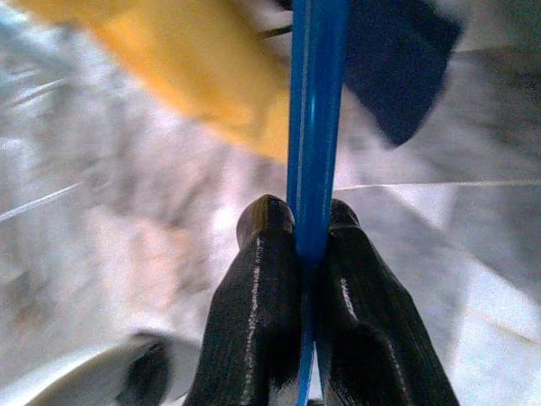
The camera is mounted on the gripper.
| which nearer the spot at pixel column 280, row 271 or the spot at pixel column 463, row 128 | The spot at pixel column 280, row 271. |
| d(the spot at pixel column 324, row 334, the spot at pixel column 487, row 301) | 67.0 centimetres. |
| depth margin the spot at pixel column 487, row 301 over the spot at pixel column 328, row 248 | 52.9 centimetres. |
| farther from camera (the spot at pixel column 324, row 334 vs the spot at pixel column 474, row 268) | The spot at pixel column 474, row 268. |
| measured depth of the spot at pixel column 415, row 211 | 68.0 centimetres. |
